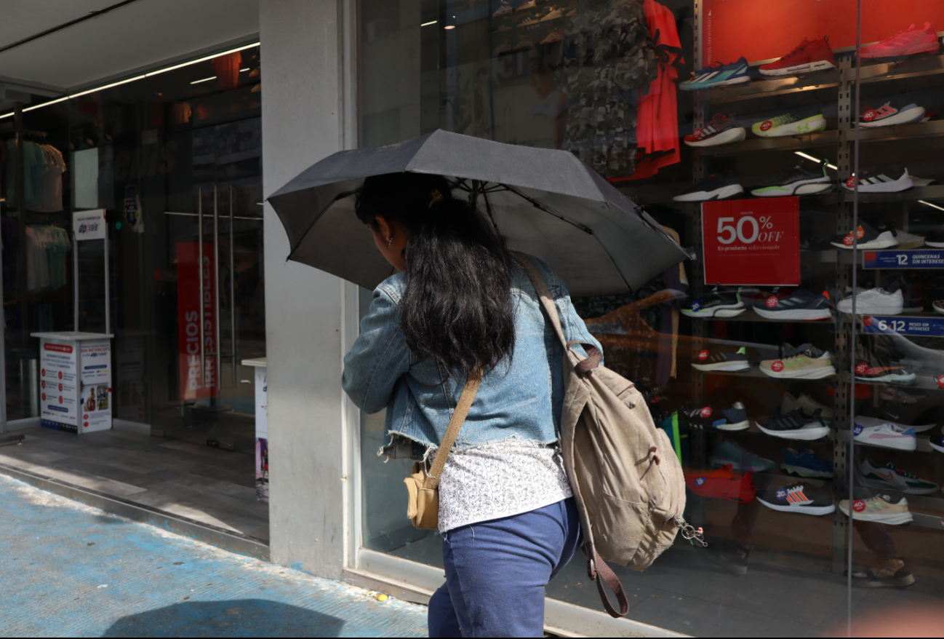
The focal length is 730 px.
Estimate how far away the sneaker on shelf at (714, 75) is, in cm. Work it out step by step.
Opposite edges: (679, 88), (748, 68)
Real size across the view ≈ 32.4 cm
Size in pixels = √((748 − 679)² + (88 − 68)²) = 72 px
Distance = focal length × real size ÷ size in pixels = 730 × 32.4 ÷ 72 = 328.5 cm
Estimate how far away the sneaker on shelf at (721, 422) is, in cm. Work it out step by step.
Opposite edges: (683, 413), (744, 404)
Real size across the view ≈ 28.2 cm
Size in pixels = √((744 − 683)² + (413 − 404)²) = 62 px
Distance = focal length × real size ÷ size in pixels = 730 × 28.2 ÷ 62 = 332.0 cm
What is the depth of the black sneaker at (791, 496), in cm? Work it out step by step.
Opposite edges: (757, 491), (834, 502)
Real size across the view ≈ 34.4 cm
Size in pixels = √((834 − 757)² + (502 − 491)²) = 78 px
Distance = focal length × real size ÷ size in pixels = 730 × 34.4 ÷ 78 = 321.9 cm
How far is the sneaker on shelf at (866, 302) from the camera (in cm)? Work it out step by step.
Opposite edges: (837, 303), (903, 302)
Real size across the view ≈ 26.9 cm
Size in pixels = √((903 − 837)² + (303 − 302)²) = 66 px
Distance = focal length × real size ÷ size in pixels = 730 × 26.9 ÷ 66 = 297.5 cm
